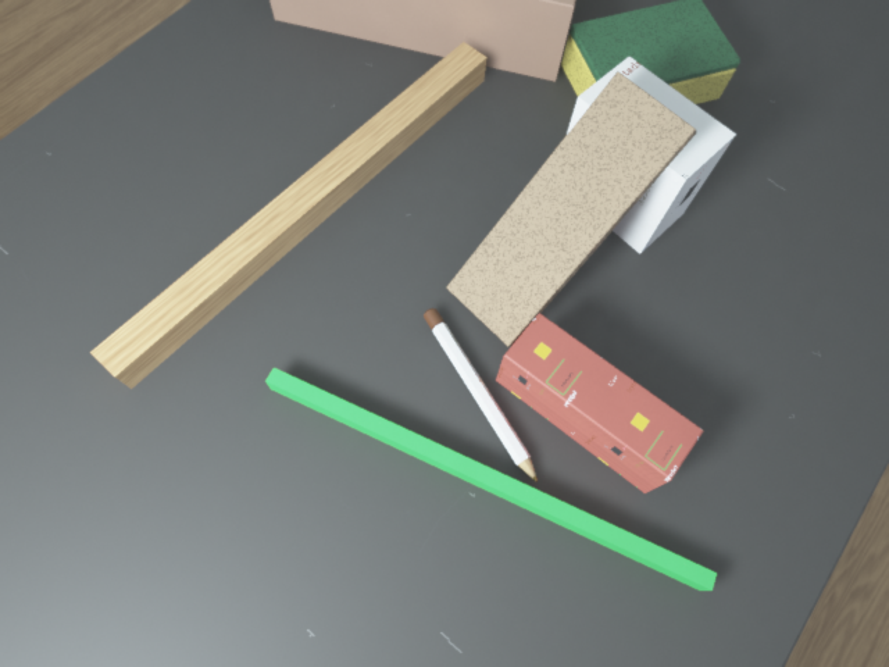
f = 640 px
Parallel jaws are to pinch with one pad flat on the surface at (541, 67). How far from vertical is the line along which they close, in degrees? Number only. 90
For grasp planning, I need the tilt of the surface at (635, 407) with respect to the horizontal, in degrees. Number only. 0
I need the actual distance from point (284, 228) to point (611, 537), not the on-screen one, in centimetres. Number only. 23.5
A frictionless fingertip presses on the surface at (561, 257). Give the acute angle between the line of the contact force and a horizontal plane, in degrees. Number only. 54
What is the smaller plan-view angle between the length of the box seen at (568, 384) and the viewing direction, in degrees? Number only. 55
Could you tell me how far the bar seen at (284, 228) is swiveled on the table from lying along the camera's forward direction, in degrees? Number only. 38
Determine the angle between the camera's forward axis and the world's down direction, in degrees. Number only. 23
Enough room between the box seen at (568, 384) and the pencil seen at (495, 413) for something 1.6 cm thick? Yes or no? no
